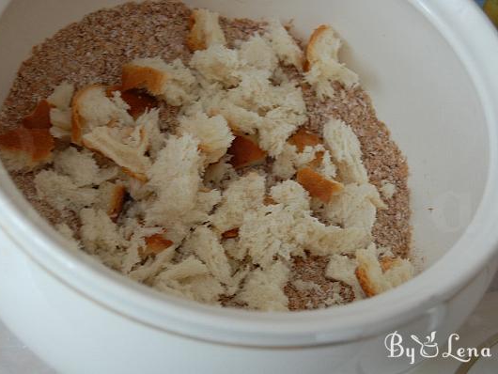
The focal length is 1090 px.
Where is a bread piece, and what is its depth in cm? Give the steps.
Position in the image: (175, 180)
Edges: (163, 225), (187, 133)
Span in pixels = sqrt((187 - 163)**2 + (225 - 133)**2) = 95 px
Real span ~ 5.0 cm
Distance from the camera = focal length * real span / span in pixels = 1090 * 5.0 / 95 = 57.4 cm
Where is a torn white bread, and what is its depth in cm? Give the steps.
Position in the image: (162, 80)
Edges: (122, 69), (196, 89)
Span in pixels = sqrt((196 - 122)**2 + (89 - 69)**2) = 77 px
Real span ~ 4.3 cm
Distance from the camera = focal length * real span / span in pixels = 1090 * 4.3 / 77 = 60.9 cm
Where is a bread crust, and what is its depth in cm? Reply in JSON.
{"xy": [27, 144], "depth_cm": 53.8}
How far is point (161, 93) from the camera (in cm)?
59.8
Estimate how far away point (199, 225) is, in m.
0.56
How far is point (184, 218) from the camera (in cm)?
56.2
